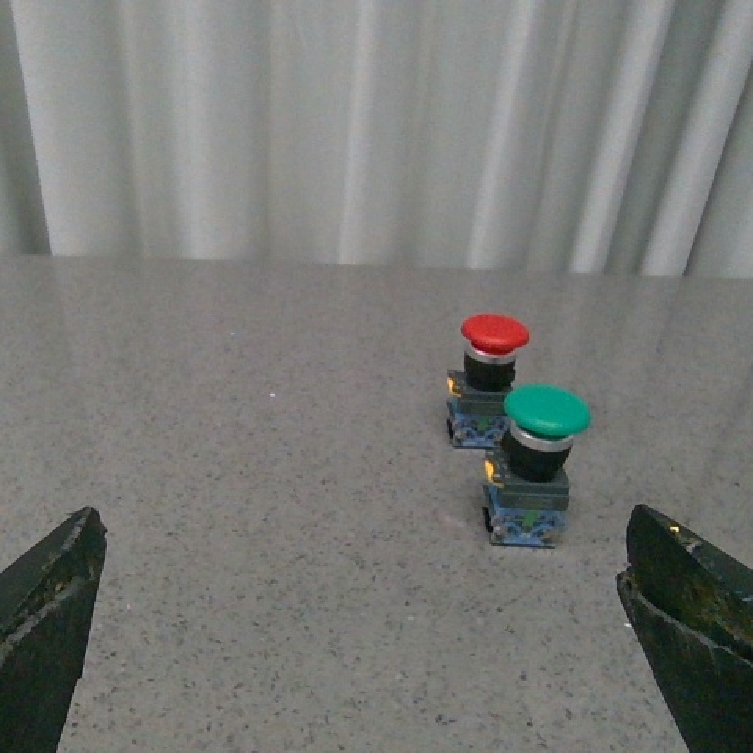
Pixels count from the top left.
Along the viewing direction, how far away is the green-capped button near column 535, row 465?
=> 27.6 cm
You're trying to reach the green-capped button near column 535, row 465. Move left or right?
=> Right
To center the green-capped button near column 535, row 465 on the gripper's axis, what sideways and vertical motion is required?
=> Right 9.6 cm, down 9.9 cm
